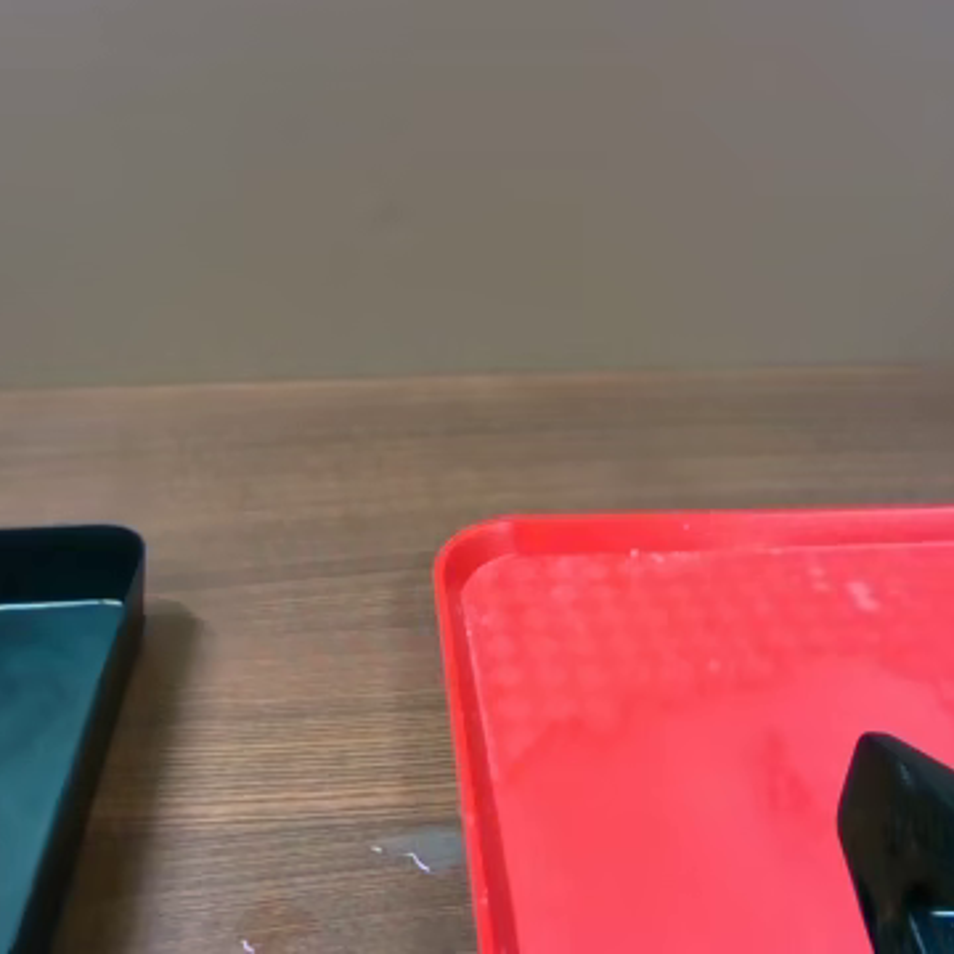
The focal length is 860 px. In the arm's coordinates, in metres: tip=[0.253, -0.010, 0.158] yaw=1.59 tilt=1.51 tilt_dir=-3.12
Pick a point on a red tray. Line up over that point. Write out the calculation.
Red tray: pixel (682, 647)
Where the gripper would land: below the image
Offset right in the image ≈ 0.114 m
Offset up in the image ≈ 0.215 m
Image right, in the arm's axes = (cos(yaw), sin(yaw)) = (cos(1.59), sin(1.59)) = (-0.019, 1.000)
Image up, in the arm's axes = (-sin(yaw), cos(yaw)) = (-1.000, -0.019)
Move = offset right * image right + offset up * image up = 0.114 * (-0.019, 1.000) + 0.215 * (-1.000, -0.019) = (-0.217, 0.110) m
New position = tip + move = (0.253, -0.010) + (-0.217, 0.110) = (0.036, 0.100) m
Length of the move = sqrt((-0.217)^2 + 0.110^2) = 0.243 m
Lined up before the move (within 0.02 m)? 0.243 >= 0.02, so no
